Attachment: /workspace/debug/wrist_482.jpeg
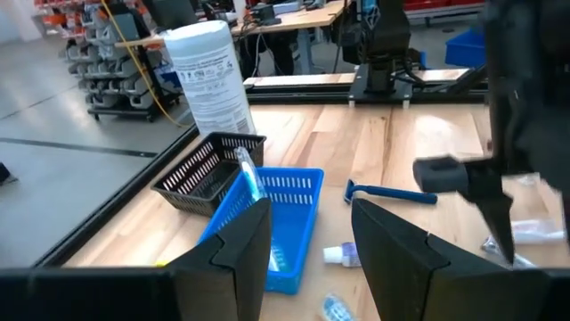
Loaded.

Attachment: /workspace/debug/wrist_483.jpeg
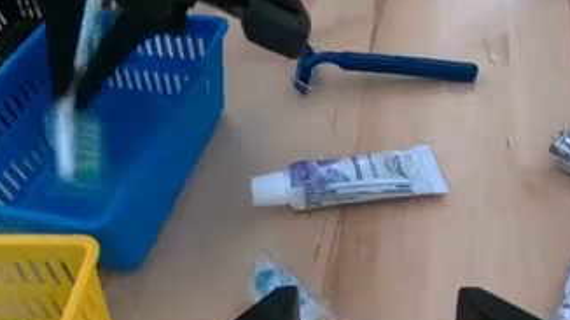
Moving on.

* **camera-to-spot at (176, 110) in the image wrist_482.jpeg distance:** 319 cm
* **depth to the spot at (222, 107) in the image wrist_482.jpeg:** 52 cm
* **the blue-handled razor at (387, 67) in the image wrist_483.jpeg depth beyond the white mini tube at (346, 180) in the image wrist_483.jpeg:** 7 cm
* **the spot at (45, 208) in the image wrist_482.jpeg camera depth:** 202 cm
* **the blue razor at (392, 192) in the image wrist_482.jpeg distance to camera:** 37 cm
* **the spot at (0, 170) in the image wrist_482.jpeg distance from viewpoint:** 243 cm
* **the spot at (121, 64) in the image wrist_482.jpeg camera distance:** 278 cm
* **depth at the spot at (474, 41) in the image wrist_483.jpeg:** 38 cm
